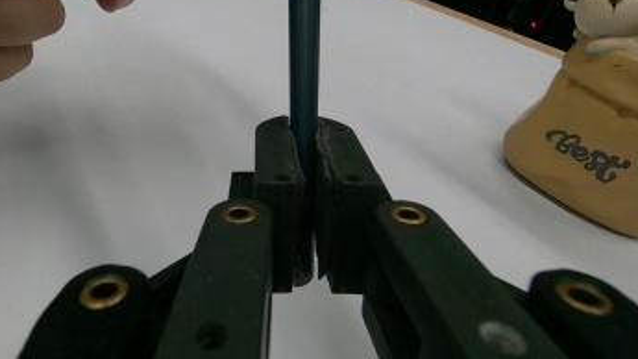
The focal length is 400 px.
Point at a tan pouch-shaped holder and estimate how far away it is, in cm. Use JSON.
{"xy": [581, 141], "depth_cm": 18.2}
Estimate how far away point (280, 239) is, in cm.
7.5
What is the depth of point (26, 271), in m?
0.147
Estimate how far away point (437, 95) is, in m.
0.292
